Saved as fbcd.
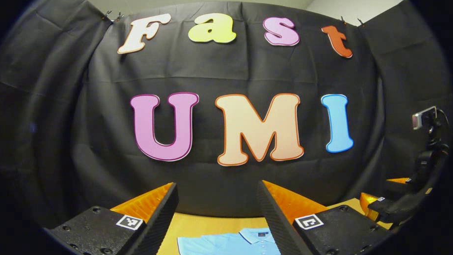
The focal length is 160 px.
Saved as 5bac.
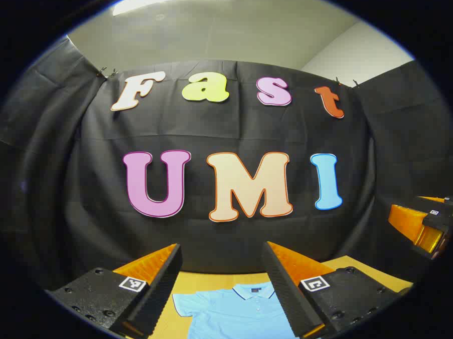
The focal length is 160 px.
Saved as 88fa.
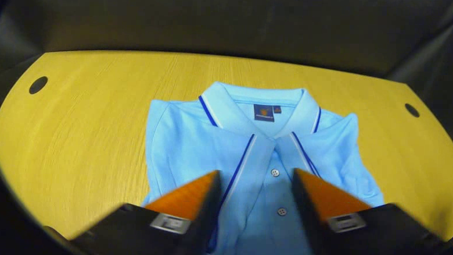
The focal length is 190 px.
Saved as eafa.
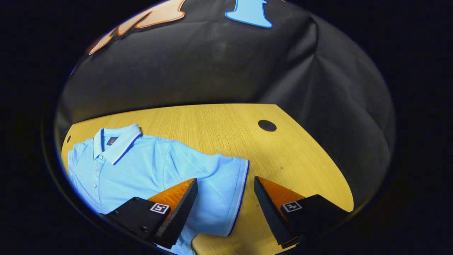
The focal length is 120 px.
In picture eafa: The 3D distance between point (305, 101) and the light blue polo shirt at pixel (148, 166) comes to 76 centimeters.
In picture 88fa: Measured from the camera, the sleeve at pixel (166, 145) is 17 centimeters away.
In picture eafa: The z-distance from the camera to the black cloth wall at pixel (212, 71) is 29 centimeters.
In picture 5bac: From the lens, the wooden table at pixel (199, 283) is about 47 centimeters away.
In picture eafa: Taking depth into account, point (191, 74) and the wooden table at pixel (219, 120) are 17 centimeters apart.
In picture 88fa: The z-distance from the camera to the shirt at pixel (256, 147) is 18 centimeters.
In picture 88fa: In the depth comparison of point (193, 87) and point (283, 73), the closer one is point (193, 87).
